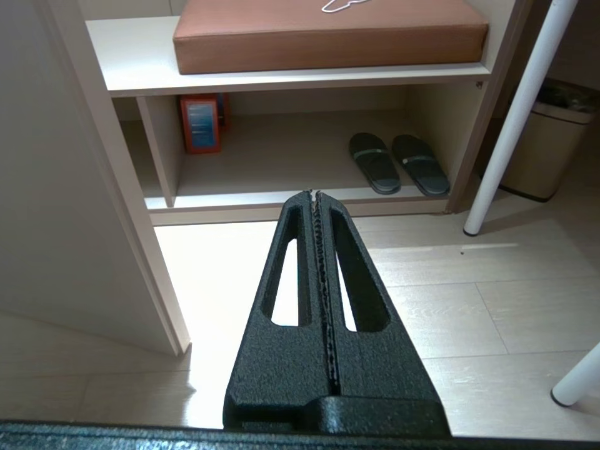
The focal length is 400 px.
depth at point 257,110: 1.47 meters
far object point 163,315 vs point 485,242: Point 485,242
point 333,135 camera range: 1.39 meters
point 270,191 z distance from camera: 1.21 meters
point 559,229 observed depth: 1.19 meters
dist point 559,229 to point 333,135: 0.73 meters
